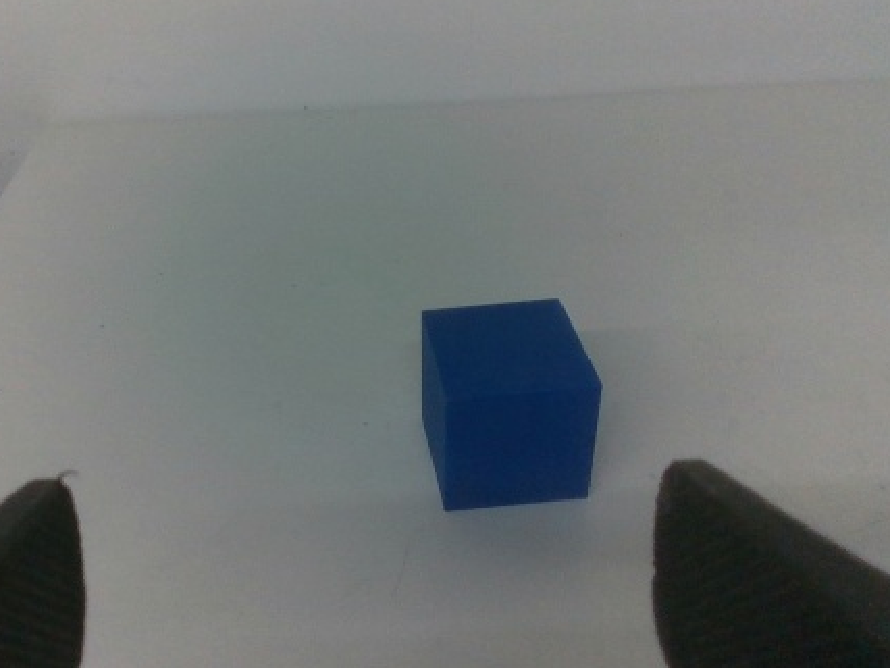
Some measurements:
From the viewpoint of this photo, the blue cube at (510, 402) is 0.290 meters away.
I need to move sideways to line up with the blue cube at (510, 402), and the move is 0.050 meters right.
